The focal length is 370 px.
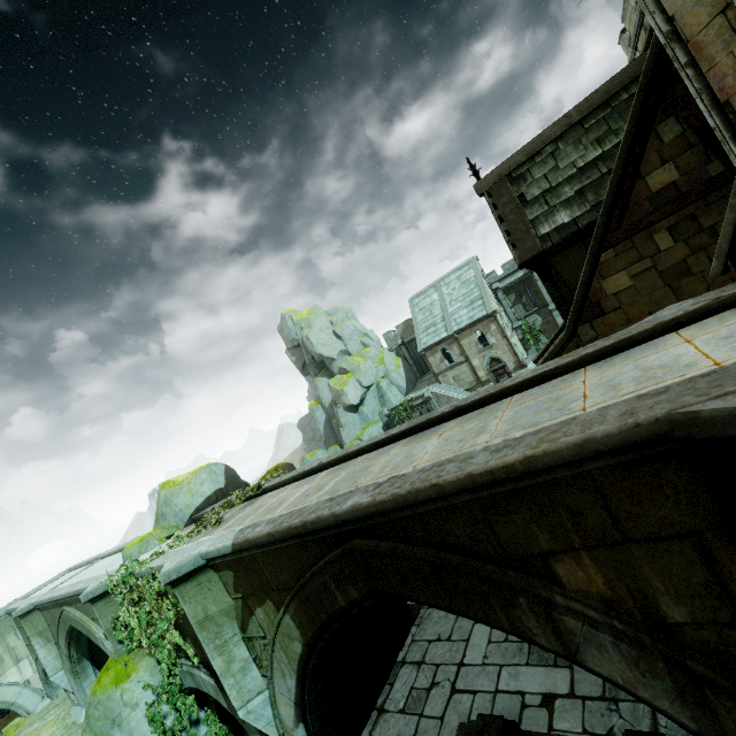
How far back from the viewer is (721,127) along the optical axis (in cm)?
501

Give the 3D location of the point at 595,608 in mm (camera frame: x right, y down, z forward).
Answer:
(2226, 2362, 3607)

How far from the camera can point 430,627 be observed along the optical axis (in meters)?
9.52

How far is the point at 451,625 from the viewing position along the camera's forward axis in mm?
9234

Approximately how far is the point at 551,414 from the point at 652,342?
2287 millimetres

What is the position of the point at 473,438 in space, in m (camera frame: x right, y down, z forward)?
(1.63, 1.10, 5.71)

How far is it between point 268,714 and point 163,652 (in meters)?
3.38

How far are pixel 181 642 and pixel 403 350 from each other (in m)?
38.6

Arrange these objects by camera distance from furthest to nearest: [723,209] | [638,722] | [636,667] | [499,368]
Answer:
[499,368] > [723,209] > [638,722] > [636,667]

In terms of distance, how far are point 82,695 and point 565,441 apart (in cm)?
2159

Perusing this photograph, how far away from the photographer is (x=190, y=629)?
27.8 ft

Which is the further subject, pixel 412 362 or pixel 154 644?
pixel 412 362

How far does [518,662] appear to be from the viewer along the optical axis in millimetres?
7340

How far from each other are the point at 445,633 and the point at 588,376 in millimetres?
7395

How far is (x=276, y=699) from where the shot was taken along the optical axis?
23.0 feet

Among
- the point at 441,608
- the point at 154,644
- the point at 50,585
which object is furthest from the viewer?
the point at 50,585

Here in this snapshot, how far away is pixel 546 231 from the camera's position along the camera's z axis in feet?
34.2

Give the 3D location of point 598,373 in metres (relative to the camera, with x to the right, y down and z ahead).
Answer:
(3.49, 0.08, 5.57)

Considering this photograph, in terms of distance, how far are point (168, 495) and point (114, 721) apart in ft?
22.3

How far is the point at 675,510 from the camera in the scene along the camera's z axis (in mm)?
3137

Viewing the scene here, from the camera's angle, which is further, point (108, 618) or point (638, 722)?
point (108, 618)

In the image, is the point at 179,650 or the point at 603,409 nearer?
the point at 603,409

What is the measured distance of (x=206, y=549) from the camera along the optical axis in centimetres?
702
